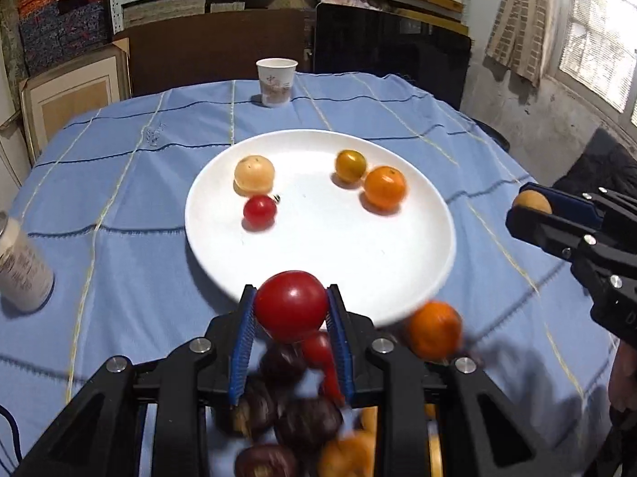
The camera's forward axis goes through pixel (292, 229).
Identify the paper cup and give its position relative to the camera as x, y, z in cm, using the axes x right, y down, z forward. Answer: -2.5, -26.3, 42.3
